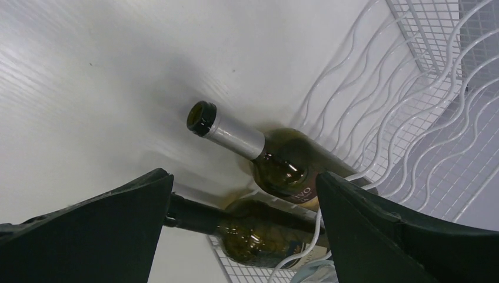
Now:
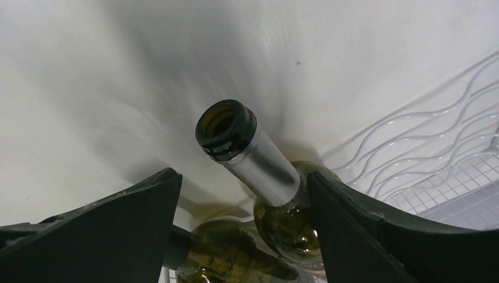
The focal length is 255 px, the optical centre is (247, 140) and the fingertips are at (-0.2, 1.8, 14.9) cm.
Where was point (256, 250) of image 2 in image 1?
[271, 209]
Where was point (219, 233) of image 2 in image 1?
[239, 205]
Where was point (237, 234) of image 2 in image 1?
[253, 202]
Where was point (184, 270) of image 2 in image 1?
[219, 233]
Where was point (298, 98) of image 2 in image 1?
[246, 92]
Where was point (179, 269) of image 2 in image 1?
[215, 233]
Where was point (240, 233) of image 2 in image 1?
[255, 201]
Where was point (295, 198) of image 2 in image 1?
[264, 147]
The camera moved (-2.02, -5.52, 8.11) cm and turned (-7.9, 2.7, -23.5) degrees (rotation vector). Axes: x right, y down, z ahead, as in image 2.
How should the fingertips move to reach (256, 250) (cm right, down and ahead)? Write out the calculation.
Same point in image 1: (271, 209)
Lens distortion: small
Without the rotation = (271, 209) rotated by (7.9, -2.7, 23.5) degrees = (237, 175)
Parallax in y = 175 - 250 = -75 px
Pixels from centre = 175 - 140 = 35 px
Depth = (focal length * move down - pixels from centre * move ahead) / parallax = (255 * (-5.52) - 35 * 8.11) / (-75) = (-1407.6 - 283.85) / (-75) = -1691.45 / (-75) = 22.6 cm
Right of the camera = (x - centre x) * depth / focal length = (256 - 247) * 22.6 / 255 = 0.8 cm
Down from the camera = (y - centre y) * depth / focal length = (250 - 140) * 22.6 / 255 = 9.7 cm
From the fingertips = (right, down, depth) - fingertips = (0.8, 9.7, 22.6) - (-0.2, 1.8, 14.9) = (1.0, 7.9, 7.7) cm
Between the fingers? no
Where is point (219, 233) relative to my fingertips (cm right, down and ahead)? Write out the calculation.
Same point in image 1: (239, 205)
Lens distortion: small
Without the rotation = (239, 205) rotated by (7.9, -2.7, 23.5) degrees = (210, 159)
Parallax in y = 159 - 233 = -74 px
Pixels from centre = 159 - 140 = 19 px
Depth = (focal length * move down - pixels from centre * move ahead) / parallax = (255 * (-5.52) - 19 * 8.11) / (-74) = (-1407.6 - 154.09) / (-74) = -1561.69 / (-74) = 21.1 cm
Right of the camera = (x - centre x) * depth / focal length = (219 - 247) * 21.1 / 255 = -2.3 cm
Down from the camera = (y - centre y) * depth / focal length = (233 - 140) * 21.1 / 255 = 7.7 cm
From the fingertips = (right, down, depth) - fingertips = (-2.3, 7.7, 21.1) - (-0.2, 1.8, 14.9) = (-2.1, 5.9, 6.2) cm
Between the fingers? no
